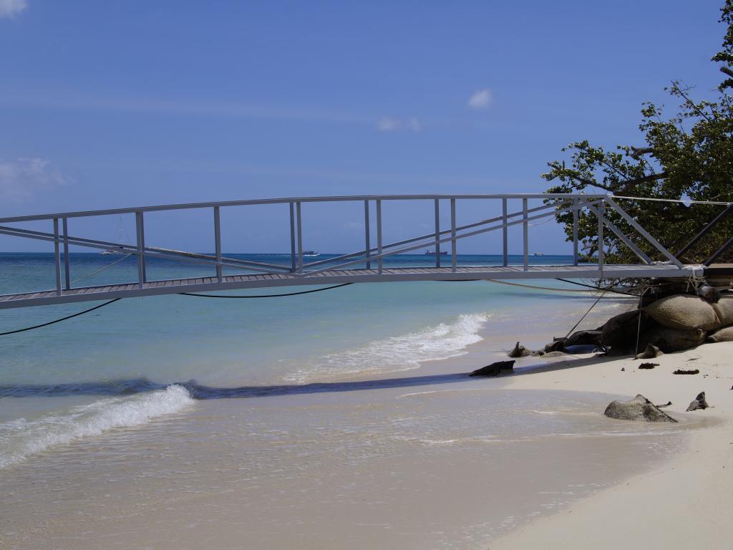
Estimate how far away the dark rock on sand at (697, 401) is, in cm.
680.1
